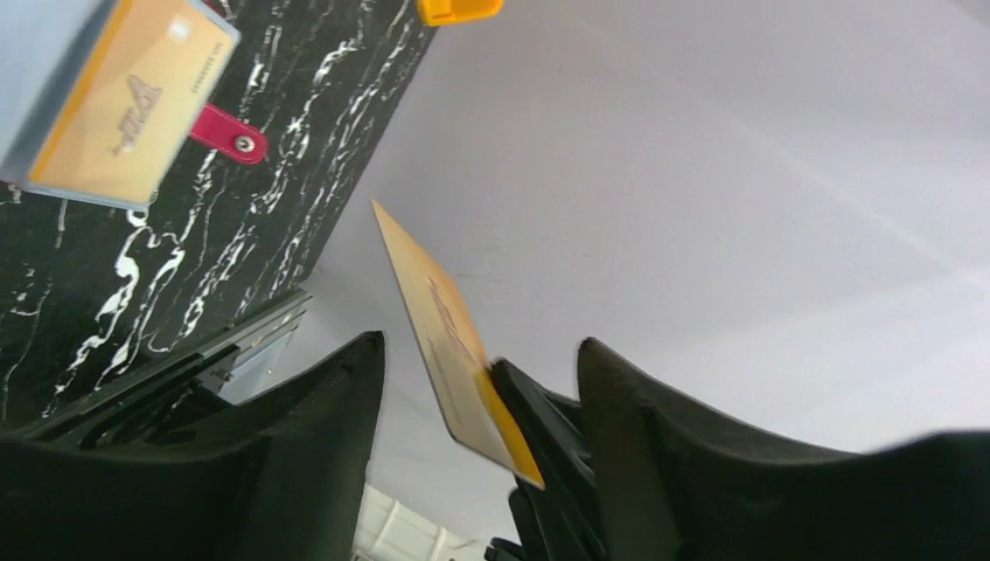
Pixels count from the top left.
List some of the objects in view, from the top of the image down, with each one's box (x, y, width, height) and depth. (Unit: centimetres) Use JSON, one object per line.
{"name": "yellow card box", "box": [25, 0, 214, 208], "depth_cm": 19.6}
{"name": "red strap", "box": [189, 104, 80, 60], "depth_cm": 29.1}

